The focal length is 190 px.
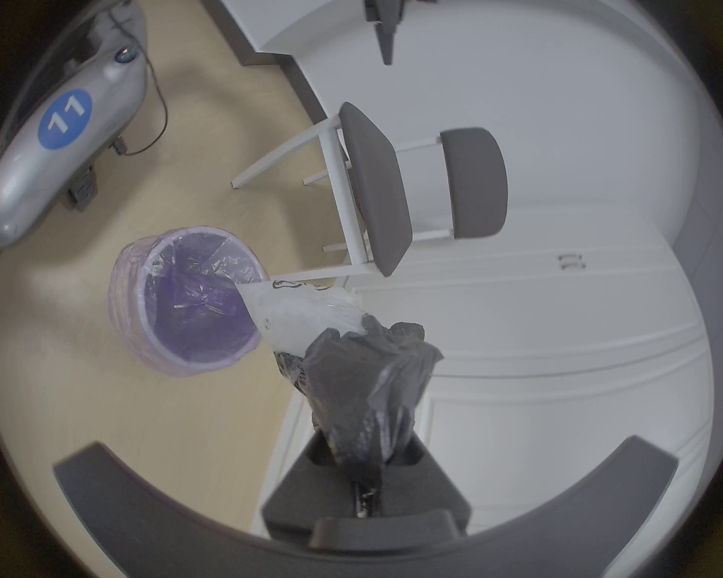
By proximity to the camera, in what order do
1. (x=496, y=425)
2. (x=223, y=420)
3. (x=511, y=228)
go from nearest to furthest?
(x=496, y=425)
(x=223, y=420)
(x=511, y=228)

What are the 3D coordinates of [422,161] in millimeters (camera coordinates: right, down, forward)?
(336, -703, 931)

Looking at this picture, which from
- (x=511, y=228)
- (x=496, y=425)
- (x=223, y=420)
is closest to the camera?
(x=496, y=425)

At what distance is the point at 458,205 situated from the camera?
1.986 ft

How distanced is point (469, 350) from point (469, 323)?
0.304 ft

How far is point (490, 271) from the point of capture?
2.142ft

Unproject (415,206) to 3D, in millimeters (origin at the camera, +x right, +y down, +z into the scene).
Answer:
(349, -528, 1166)

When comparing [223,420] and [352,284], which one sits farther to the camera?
[352,284]

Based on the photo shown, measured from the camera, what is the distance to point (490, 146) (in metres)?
0.487

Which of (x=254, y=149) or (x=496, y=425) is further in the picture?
(x=254, y=149)

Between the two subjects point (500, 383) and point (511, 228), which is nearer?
point (500, 383)

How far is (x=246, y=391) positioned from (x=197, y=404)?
0.526 feet

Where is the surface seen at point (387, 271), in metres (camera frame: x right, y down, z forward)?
(0.058, -0.040, 0.432)

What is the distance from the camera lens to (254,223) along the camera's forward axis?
590 millimetres

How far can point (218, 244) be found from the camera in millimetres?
286

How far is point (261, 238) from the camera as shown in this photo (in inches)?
24.21

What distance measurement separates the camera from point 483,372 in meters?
0.476

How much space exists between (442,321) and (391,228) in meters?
0.367

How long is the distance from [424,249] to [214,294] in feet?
2.650

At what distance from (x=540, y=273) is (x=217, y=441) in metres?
1.189

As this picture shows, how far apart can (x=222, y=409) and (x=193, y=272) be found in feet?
1.388

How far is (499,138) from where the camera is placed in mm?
700

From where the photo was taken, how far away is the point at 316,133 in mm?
352
